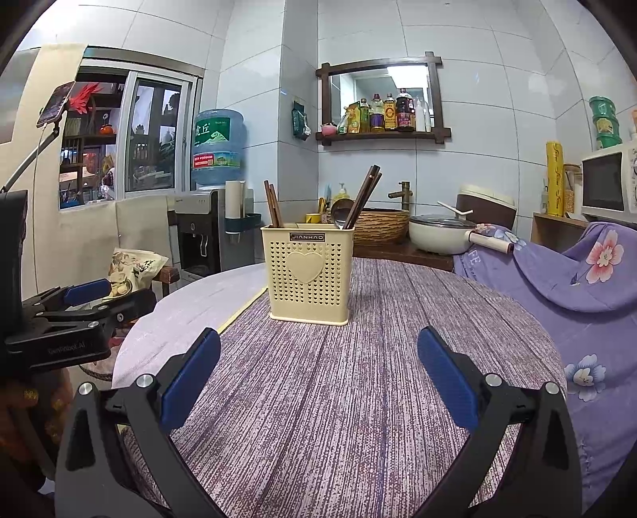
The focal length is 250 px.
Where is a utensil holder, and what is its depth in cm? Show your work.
Position in the image: (308, 258)
Endpoints: (267, 270), (350, 276)
Size in the image = √((350 - 267)² + (276 - 270)²) = 83 px
Real size ≈ 13.0 cm
Depth = focal length × real size / size in the image = 250 × 13.0 / 83 = 39.2 cm
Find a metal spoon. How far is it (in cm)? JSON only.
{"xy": [341, 207], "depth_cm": 39.2}
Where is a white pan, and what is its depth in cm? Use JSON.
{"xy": [438, 234], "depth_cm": 79.8}
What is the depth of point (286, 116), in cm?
109.8
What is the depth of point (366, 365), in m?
0.281
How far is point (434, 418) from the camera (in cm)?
18.3
